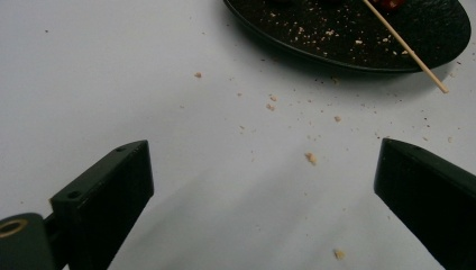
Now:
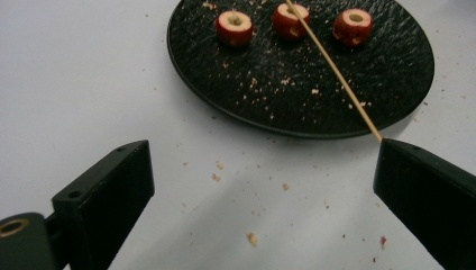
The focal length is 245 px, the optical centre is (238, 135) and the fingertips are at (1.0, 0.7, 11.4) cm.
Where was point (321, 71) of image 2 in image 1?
[361, 27]
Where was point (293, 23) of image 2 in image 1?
out of view
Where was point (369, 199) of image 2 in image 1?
[417, 134]
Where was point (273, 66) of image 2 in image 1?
[316, 21]
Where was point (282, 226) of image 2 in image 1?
[338, 150]
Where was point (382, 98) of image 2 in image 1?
[423, 48]
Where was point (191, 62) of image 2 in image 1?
[242, 7]
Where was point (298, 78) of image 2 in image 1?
[341, 31]
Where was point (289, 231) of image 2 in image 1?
[345, 154]
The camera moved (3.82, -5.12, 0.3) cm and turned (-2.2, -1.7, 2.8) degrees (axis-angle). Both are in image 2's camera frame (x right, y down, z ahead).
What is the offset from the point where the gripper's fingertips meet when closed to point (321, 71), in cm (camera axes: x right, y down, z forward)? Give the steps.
Same point in image 1: (361, 27)
Lens distortion: small
Corrected for the turn = (361, 27) rotated by (2.2, 1.7, -2.8) degrees = (367, 7)
Shift in y = 7 − 71 = -64 px
Pixels from centre = 7 − 135 = -128 px
Depth = (focal length × move down − pixels from centre × move ahead) / shift = (245 × (-5.12) − (-128) × 0.3) / (-64) = (-1254.4 − (-38.4)) / (-64) = -1216 / (-64) = 19.0 cm
Right of the camera = (x − centre x) × depth / focal length = (321 − 238) × 19.0 / 245 = 6.4 cm
Down from the camera = (y − centre y) × depth / focal length = (71 − 135) × 19.0 / 245 = -5.0 cm
From the fingertips = (right, down, depth) − fingertips = (6.4, -5.0, 19.0) − (1.0, 0.7, 11.4) = (5.4, -5.7, 7.6) cm
Is that point where the fingertips would close? no
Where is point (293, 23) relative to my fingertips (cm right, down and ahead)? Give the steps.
Same point in image 1: out of view, so can't triangulate
Estimated depth ≈ 19.4 cm
Right of the camera = (x − centre x) × depth / focal length = (293 − 238) × 19.4 / 245 = 4.4 cm
Down from the camera = (y − centre y) × depth / focal length = (23 − 135) × 19.4 / 245 = -8.9 cm
From the fingertips = (right, down, depth) − fingertips = (4.4, -8.9, 19.4) − (1.0, 0.7, 11.4) = (3.4, -9.6, 8.0) cm
Is that point where the fingertips would close? no
